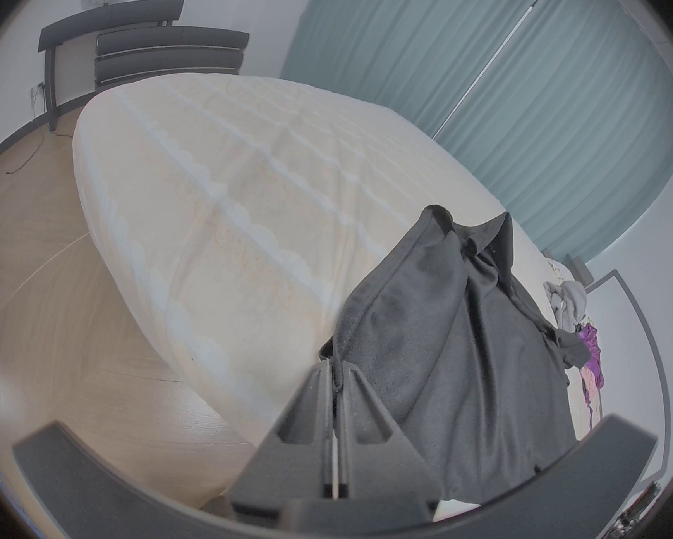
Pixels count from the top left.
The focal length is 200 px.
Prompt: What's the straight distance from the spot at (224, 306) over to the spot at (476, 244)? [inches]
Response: About 10.5in

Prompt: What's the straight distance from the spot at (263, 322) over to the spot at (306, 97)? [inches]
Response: About 20.3in

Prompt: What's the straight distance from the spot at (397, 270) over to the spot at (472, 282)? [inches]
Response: About 4.2in

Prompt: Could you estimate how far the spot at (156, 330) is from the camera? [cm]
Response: About 9.0cm

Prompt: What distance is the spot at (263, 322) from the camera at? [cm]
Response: About 10.7cm

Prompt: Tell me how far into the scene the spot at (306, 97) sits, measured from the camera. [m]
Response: About 0.379m

